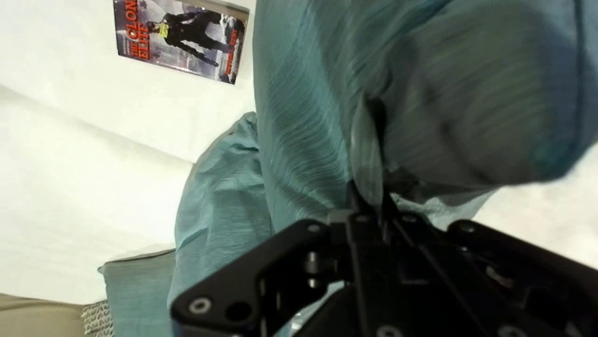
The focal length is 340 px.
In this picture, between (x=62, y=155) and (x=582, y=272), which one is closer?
(x=582, y=272)

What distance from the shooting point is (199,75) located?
53.9 centimetres

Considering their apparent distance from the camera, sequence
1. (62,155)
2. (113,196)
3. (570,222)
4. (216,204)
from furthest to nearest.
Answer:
1. (113,196)
2. (62,155)
3. (216,204)
4. (570,222)

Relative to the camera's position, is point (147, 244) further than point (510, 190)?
Yes

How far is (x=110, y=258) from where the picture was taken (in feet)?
3.110

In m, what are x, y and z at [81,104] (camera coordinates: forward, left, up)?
(0.596, 0.382, 0.113)

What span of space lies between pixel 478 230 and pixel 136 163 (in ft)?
2.313

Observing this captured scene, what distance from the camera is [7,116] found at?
621 millimetres

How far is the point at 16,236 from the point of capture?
86.9 cm

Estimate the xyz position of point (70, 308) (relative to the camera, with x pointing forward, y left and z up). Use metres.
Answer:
(1.189, 0.800, -0.480)

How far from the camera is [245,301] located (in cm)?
8.7

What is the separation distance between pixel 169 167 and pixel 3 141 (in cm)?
30.9

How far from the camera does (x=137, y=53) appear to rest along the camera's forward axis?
50.4 centimetres

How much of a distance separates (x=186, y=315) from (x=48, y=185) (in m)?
0.839

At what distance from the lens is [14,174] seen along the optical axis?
717 mm

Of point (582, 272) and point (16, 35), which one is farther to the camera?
point (16, 35)

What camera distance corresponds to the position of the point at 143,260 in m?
0.925

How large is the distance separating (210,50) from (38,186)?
0.539 meters

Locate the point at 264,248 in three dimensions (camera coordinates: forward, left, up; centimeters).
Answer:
(10.8, 1.2, -2.5)

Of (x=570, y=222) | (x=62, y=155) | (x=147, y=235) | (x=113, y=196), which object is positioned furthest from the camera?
(x=147, y=235)

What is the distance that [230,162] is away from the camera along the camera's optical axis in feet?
1.992

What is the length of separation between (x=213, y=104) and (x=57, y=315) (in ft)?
3.527

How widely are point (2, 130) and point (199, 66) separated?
42.9 centimetres
